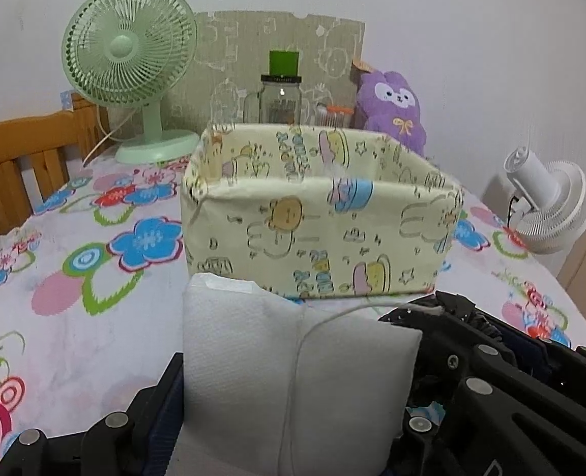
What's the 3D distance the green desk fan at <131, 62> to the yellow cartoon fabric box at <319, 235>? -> approx. 389 mm
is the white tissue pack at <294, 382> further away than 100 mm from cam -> no
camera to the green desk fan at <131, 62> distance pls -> approx. 358 mm
